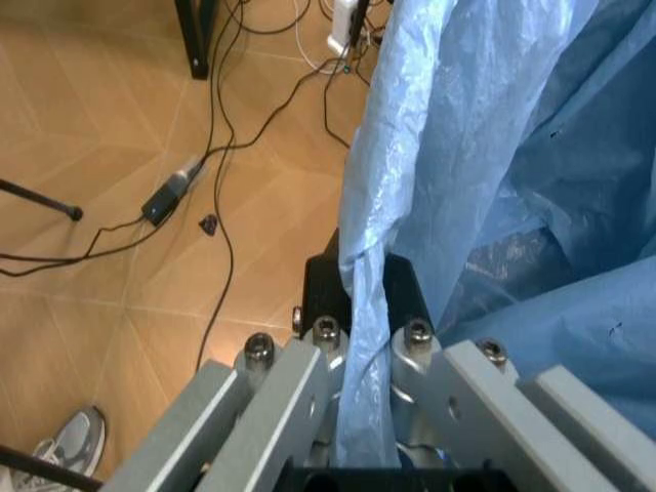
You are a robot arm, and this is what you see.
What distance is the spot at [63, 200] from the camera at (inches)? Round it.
That's 38 inches.
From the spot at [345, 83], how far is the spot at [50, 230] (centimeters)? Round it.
About 99 centimeters apart.
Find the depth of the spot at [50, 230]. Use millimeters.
Roughly 918 millimeters.
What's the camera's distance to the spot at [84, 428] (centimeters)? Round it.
Depth: 72 centimeters.
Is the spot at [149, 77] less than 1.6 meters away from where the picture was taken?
Yes.
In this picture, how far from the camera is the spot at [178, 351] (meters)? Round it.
0.84 meters.
